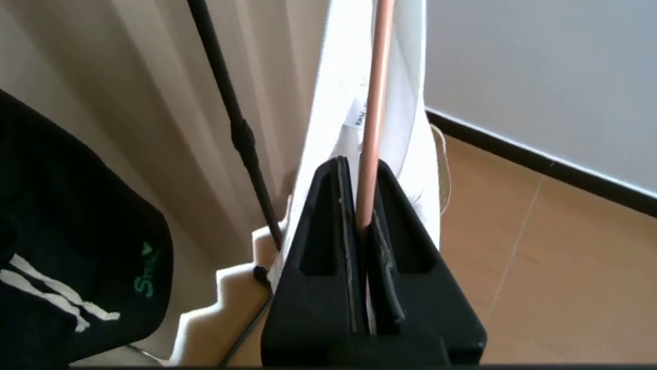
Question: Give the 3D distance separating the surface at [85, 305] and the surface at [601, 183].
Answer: Around 169 cm

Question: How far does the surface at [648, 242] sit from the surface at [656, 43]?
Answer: Around 74 cm

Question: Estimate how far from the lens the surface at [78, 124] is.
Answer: Around 59 cm

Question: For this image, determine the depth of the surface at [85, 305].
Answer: Around 42 cm

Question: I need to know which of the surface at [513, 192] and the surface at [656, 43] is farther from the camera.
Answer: The surface at [513, 192]

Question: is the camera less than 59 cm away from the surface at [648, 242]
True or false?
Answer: False

